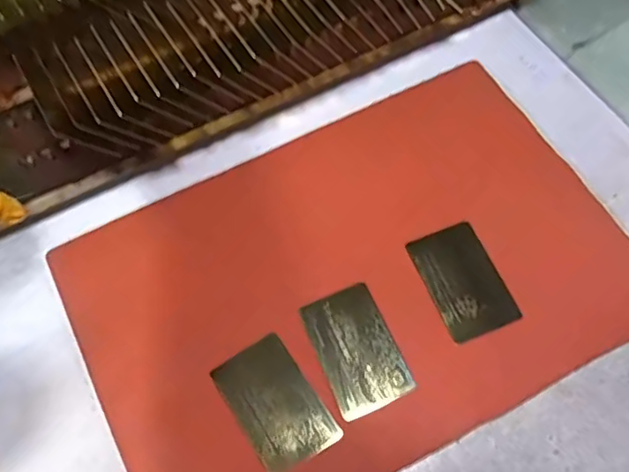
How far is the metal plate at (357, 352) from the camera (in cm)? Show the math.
Edges: (332, 294), (382, 408)
Actual size: about 8.6 cm
Size in the image = sqrt((382 - 332)^2 + (408 - 294)^2) = 124 px
Focal length: about 560 px
Depth = focal length * actual size / size in the image = 560 * 8.6 / 124 = 38.8 cm
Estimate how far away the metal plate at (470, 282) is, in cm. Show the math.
Edges: (438, 231), (490, 332)
Actual size: about 8.2 cm
Size in the image = sqrt((490 - 438)^2 + (332 - 231)^2) = 114 px
Depth = focal length * actual size / size in the image = 560 * 8.2 / 114 = 40.3 cm
